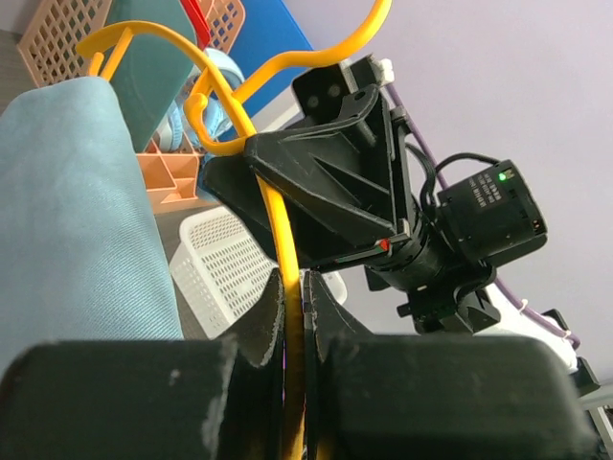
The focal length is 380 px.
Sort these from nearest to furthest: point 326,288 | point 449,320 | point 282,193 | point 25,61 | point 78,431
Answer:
point 78,431 → point 326,288 → point 282,193 → point 449,320 → point 25,61

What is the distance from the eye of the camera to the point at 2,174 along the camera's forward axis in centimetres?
19.8

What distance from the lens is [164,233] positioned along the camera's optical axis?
25.07 inches

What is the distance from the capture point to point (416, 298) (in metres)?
0.297

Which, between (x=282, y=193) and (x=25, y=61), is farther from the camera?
(x=25, y=61)

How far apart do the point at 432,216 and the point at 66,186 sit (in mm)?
223

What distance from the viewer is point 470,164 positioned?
706 mm

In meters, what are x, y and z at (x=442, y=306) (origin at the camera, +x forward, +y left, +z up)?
(0.285, -0.102, -0.056)

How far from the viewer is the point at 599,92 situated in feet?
1.994

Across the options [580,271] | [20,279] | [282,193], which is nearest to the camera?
[282,193]

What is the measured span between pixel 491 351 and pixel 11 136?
0.859ft

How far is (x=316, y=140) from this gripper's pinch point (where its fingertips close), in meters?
0.064

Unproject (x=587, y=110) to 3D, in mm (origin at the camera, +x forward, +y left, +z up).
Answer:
(618, -466, 202)

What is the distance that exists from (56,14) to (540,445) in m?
0.727

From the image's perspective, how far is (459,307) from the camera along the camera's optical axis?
282 mm

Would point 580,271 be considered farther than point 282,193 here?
Yes

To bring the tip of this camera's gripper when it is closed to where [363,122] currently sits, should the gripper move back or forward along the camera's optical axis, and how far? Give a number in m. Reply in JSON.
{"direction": "forward", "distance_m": 0.046}

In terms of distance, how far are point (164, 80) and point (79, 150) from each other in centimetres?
33.9

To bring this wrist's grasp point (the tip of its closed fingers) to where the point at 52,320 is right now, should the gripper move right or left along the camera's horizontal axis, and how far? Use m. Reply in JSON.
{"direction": "left", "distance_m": 0.107}

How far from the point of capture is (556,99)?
24.90 inches

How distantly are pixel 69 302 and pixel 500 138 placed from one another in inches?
28.16

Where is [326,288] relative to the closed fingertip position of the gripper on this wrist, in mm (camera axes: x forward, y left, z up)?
(-27, -9, 0)

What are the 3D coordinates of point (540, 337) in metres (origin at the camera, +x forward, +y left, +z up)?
(0.367, -0.230, -0.104)

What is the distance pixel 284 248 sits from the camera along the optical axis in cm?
13.3

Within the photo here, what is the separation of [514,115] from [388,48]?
26.8 centimetres

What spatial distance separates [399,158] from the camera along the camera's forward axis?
0.212 metres

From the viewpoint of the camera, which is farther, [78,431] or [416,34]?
[416,34]
